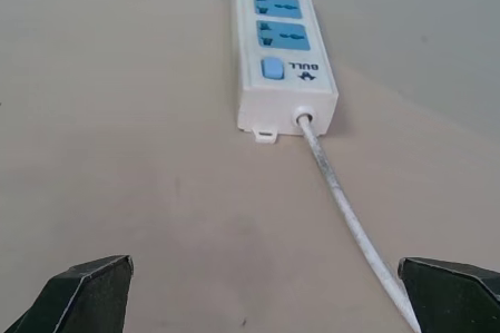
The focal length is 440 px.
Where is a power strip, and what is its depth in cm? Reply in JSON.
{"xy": [286, 81], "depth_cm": 26.3}
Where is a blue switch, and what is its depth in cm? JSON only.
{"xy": [272, 65], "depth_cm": 26.8}
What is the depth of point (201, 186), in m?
0.247
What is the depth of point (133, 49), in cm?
32.1
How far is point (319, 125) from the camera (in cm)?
27.9
